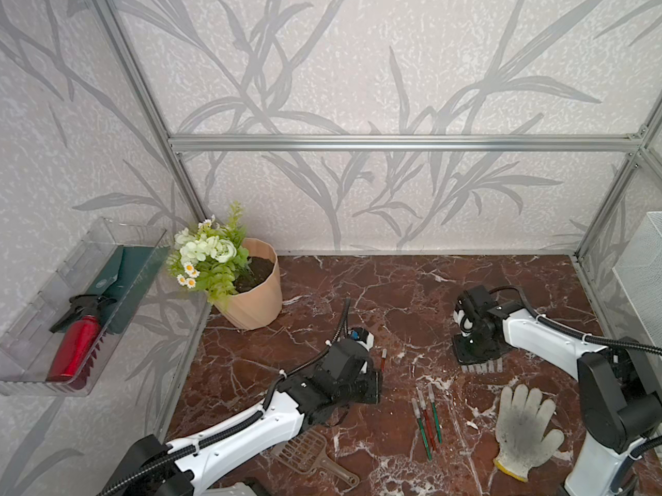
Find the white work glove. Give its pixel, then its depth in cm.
(524, 443), 84.9 cm
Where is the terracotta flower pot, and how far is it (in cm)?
(258, 300), 91.6 cm
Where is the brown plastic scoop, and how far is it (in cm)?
(305, 451), 84.4 cm
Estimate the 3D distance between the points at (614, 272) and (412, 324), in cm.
52.0
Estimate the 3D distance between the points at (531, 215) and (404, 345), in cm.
56.9
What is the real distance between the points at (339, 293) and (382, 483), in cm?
53.1
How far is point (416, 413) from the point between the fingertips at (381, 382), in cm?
13.2
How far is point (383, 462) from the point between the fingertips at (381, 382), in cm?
17.3
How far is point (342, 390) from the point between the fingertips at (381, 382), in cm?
17.8
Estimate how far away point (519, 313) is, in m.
0.68
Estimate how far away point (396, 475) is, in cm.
81.3
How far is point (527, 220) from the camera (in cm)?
118.5
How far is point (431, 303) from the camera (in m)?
1.11
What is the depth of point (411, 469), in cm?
82.1
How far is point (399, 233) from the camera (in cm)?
122.1
